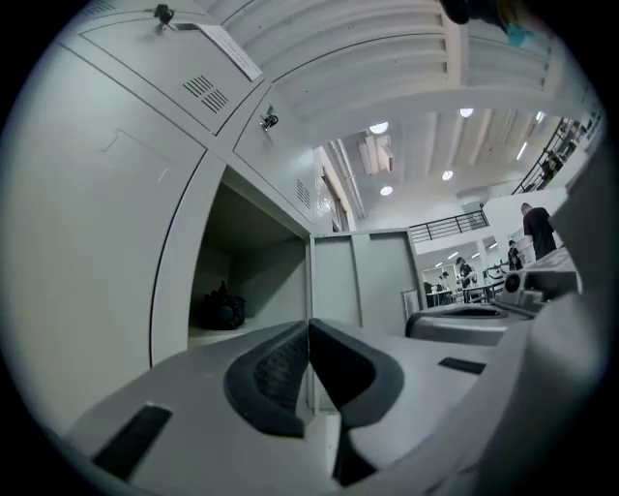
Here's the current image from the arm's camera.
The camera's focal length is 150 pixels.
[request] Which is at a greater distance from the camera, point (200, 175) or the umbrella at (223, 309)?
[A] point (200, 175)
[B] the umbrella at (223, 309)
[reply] [B]
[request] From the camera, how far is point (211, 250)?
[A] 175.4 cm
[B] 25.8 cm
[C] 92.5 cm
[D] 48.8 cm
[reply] [D]
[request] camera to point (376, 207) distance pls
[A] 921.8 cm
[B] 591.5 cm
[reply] [B]
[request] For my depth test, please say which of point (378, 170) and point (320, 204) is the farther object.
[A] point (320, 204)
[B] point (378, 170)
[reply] [B]
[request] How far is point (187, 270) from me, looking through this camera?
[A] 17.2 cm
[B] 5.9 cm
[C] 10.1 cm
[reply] [C]
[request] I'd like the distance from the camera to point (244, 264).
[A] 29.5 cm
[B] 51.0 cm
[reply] [B]
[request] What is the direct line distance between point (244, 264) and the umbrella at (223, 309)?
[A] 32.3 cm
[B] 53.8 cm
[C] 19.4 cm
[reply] [A]
